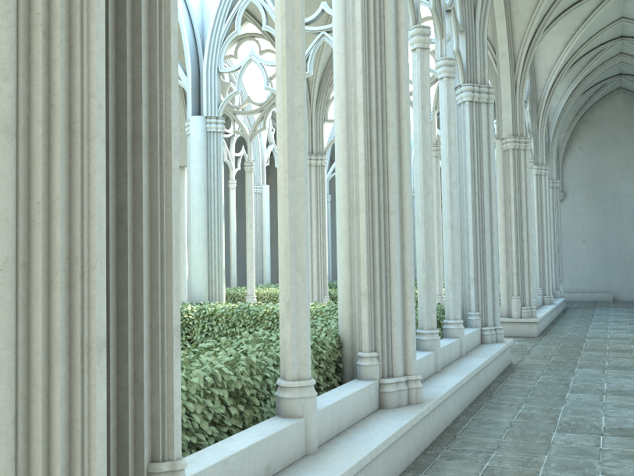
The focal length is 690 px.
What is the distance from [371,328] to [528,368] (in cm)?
501

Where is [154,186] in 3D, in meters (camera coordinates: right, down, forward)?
(-0.60, -0.19, 2.57)

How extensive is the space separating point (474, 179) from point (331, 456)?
648 cm

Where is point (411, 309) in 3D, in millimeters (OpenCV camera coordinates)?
(785, 587, 5722)

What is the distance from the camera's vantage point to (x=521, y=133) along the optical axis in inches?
565

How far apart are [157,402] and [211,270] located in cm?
928

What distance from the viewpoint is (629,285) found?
24966mm

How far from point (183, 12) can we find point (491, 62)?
6.53m

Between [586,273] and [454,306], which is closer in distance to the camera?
[454,306]

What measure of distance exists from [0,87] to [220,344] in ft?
12.3

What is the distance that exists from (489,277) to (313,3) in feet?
26.3

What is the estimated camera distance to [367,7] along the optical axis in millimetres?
5703

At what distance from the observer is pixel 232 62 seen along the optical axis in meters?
20.4

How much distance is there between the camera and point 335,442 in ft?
14.7

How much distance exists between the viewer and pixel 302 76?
435 centimetres

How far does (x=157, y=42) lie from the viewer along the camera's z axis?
2590 mm

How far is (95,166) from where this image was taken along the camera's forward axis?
2205 millimetres

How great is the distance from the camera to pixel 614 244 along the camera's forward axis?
25209 millimetres

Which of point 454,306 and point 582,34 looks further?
point 582,34

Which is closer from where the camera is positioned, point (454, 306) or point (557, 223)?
point (454, 306)

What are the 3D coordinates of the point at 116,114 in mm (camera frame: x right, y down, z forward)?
(-739, -456, 2562)

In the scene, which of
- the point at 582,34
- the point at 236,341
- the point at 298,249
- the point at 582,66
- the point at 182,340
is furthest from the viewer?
the point at 582,66

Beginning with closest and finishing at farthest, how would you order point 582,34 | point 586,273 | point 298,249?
point 298,249, point 582,34, point 586,273
